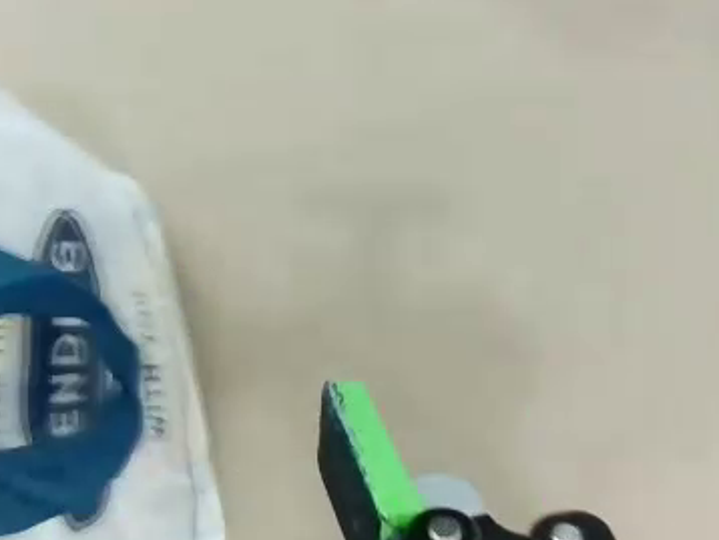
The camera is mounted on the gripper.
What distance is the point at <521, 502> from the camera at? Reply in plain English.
In this image, the depth of the point at <521, 502> is roughly 43.4 centimeters.
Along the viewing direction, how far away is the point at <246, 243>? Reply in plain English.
Looking through the camera, the point at <246, 243> is about 46.7 centimeters away.
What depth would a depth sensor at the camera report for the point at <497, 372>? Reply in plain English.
Looking through the camera, the point at <497, 372> is about 44.2 centimeters away.
